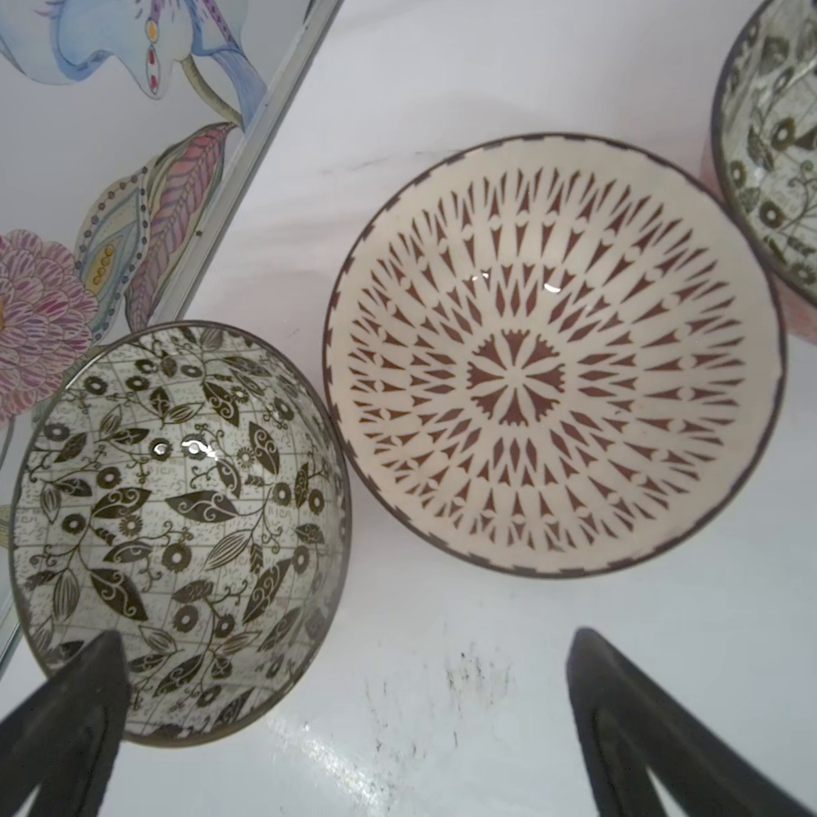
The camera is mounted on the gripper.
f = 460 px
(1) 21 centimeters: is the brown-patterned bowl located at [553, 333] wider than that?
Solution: No.
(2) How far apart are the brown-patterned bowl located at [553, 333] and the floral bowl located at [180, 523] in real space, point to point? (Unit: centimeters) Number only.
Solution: 15.9
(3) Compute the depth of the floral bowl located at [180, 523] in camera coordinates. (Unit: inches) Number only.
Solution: 7.4
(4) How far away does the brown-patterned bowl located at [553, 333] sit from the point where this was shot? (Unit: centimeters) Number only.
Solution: 16.2
